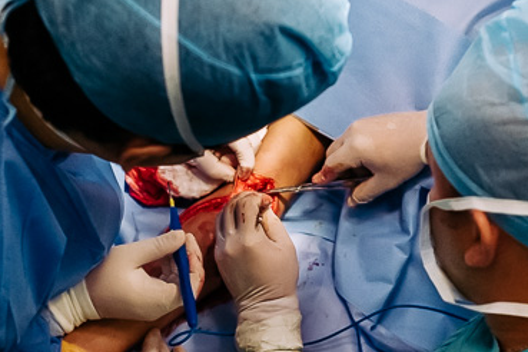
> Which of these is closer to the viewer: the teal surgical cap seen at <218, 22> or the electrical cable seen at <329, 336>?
The teal surgical cap.
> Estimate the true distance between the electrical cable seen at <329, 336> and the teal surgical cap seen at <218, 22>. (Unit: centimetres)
47.3 cm.
